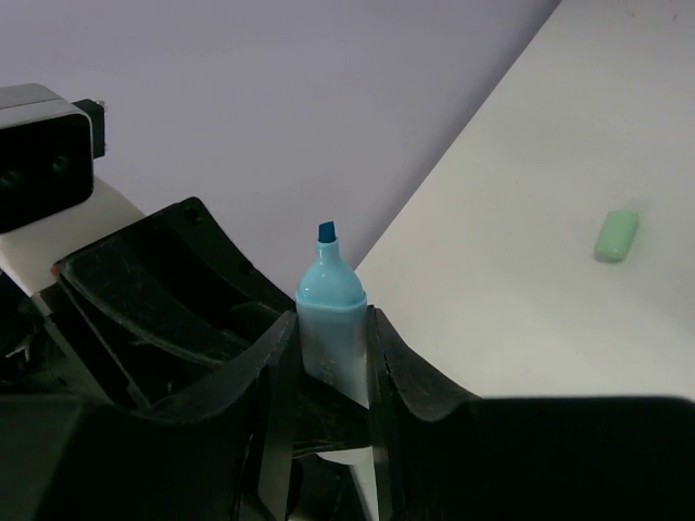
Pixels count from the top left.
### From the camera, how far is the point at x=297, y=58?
Around 510 millimeters.

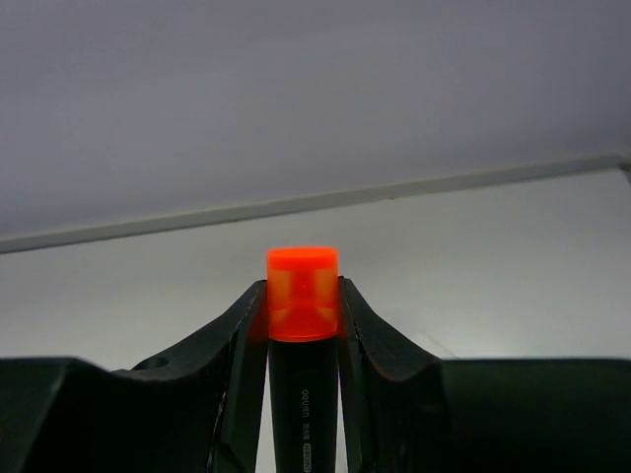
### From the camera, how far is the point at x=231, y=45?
Around 387 millimeters.

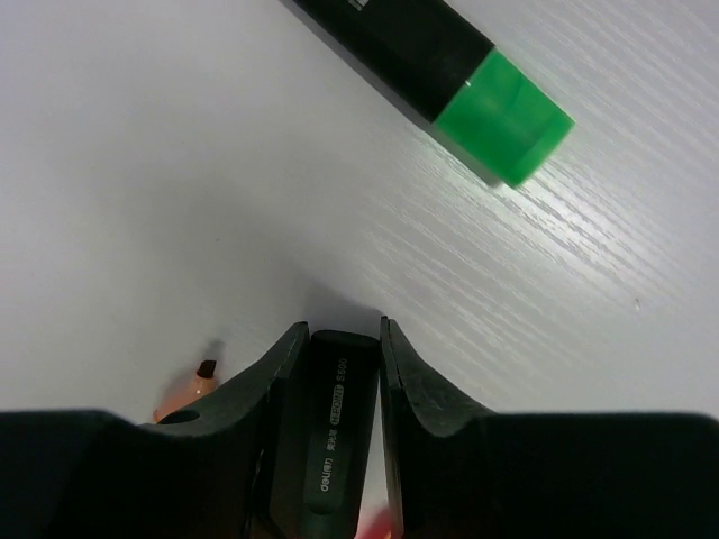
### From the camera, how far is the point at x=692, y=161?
Around 140 millimeters.

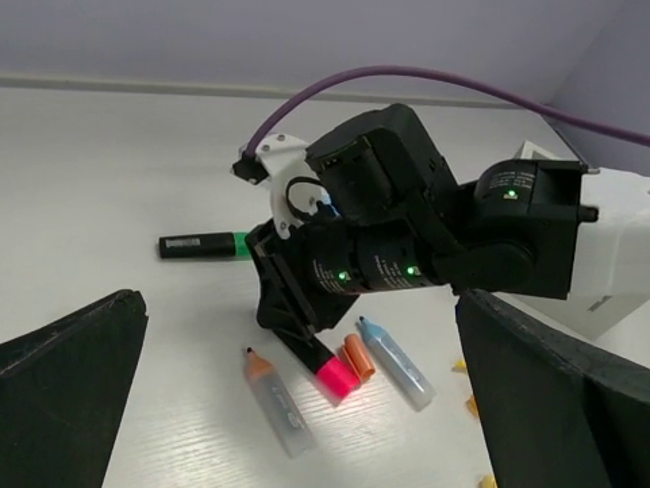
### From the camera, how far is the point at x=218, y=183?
Around 592 millimeters.

